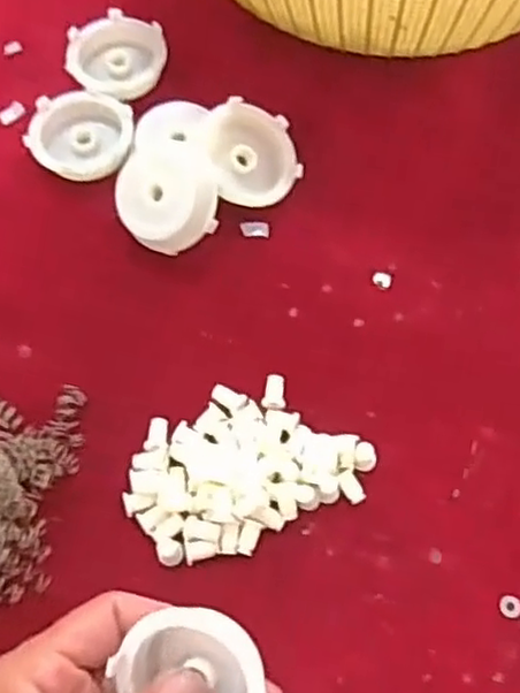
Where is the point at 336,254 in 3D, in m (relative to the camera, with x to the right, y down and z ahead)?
(0.043, -0.051, 0.424)

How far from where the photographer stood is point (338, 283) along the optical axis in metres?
0.417

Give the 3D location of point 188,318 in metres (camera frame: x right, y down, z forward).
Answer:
(-0.038, -0.015, 0.412)

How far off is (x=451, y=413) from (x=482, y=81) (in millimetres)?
213

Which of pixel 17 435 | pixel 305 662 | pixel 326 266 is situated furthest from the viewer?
pixel 326 266

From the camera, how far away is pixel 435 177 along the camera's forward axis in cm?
44.0

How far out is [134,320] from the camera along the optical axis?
416mm

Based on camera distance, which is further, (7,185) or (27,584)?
(7,185)

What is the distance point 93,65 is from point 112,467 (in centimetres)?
25.4

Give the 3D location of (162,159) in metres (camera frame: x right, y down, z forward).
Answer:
(-0.051, -0.098, 0.404)

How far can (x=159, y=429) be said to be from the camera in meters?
0.379

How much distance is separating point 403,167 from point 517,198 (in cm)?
6.8

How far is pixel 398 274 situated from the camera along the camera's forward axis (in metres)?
0.418

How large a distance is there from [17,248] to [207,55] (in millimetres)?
164

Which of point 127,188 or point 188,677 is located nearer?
point 188,677

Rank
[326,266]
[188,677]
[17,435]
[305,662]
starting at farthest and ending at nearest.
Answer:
[326,266] → [17,435] → [305,662] → [188,677]

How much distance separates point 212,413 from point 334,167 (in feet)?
0.540

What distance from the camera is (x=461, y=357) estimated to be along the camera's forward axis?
394 millimetres

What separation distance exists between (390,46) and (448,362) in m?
0.190

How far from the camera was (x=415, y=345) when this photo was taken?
399 mm

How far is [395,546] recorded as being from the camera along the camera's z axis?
354mm

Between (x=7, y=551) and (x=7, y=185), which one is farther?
(x=7, y=185)

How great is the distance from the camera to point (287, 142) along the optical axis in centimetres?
43.4
